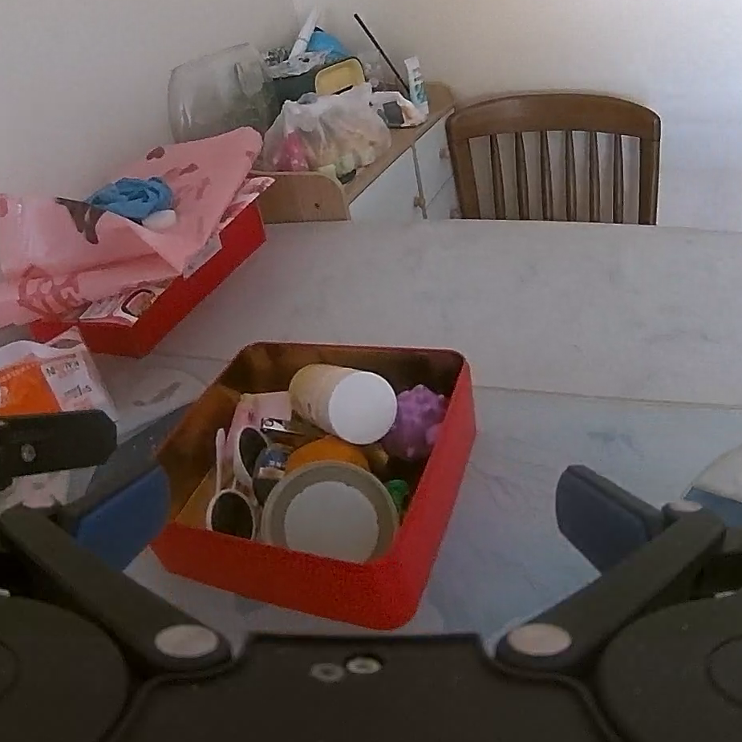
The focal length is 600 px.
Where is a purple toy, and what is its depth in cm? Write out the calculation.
Position in the image: (419, 411)
Edge pixels: (403, 459), (427, 388)
Size in the image = √((427 - 403)² + (459 - 388)²) = 75 px
Physical size ≈ 4.8 cm
Distance from the camera = focal length × physical size / size in the image = 600 × 4.8 / 75 = 38.4 cm
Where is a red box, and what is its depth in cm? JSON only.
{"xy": [375, 595], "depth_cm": 28.3}
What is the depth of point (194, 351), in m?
0.600
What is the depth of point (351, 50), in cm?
126.4
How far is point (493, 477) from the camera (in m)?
0.386
